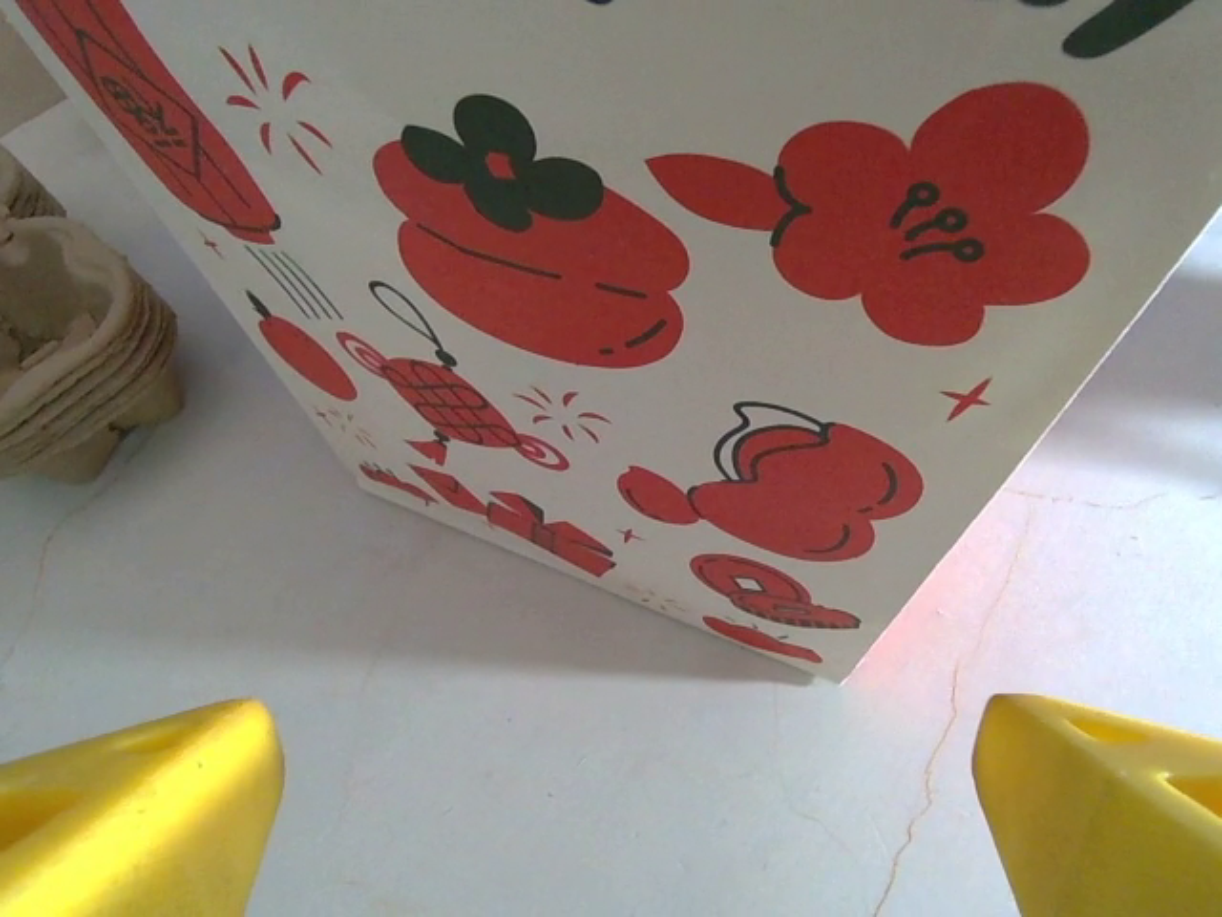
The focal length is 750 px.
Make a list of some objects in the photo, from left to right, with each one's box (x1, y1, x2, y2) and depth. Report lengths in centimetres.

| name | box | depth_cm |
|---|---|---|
| cardboard egg carton | [0, 218, 181, 481] | 28.5 |
| cardboard egg carton | [0, 145, 65, 218] | 34.1 |

